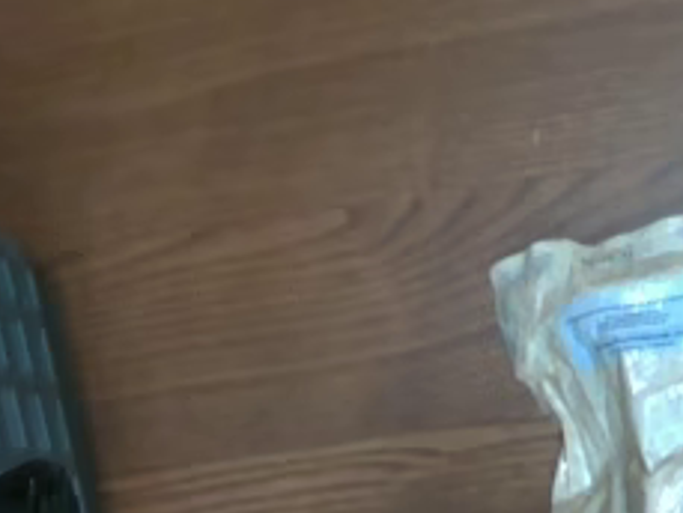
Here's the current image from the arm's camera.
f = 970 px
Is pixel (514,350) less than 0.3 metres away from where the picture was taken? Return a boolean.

false

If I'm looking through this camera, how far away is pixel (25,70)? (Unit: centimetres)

That's 61.9 centimetres.

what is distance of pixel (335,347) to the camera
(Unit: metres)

Depth: 0.529 metres.

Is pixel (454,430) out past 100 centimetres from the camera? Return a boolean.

false

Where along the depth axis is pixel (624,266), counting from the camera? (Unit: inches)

It's about 18.1 inches away.

